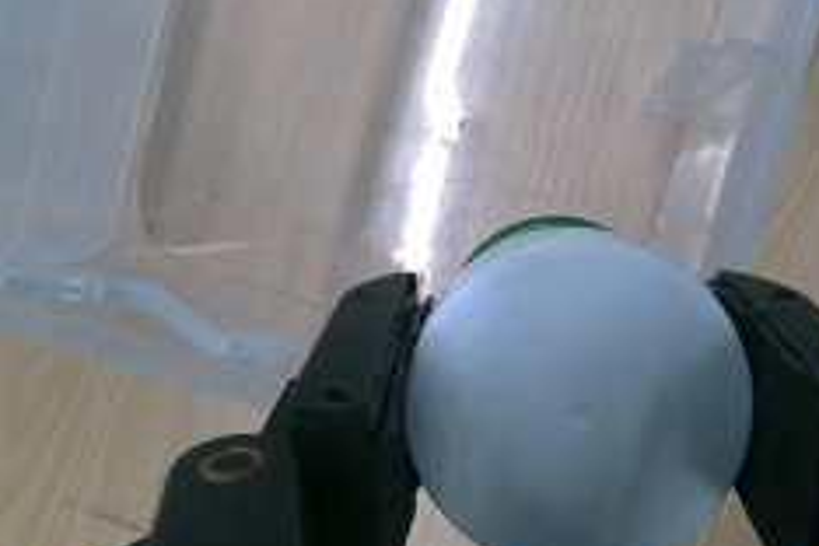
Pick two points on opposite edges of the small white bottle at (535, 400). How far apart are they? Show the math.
True size ≈ 3.8 cm
Edges: (407, 400), (750, 400)
Size in pixels = 750 - 407 = 343 px
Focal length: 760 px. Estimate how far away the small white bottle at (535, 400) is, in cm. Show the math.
Depth = focal length × true size / size in pixels = 760 × 3.8 / 343 = 8.4 cm
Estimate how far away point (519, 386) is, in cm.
8.1
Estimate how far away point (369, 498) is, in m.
0.074
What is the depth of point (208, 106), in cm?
25.8
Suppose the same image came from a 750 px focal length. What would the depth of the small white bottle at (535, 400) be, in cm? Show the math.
Depth = focal length × true size / size in pixels = 750 × 3.8 / 343 = 8.3 cm
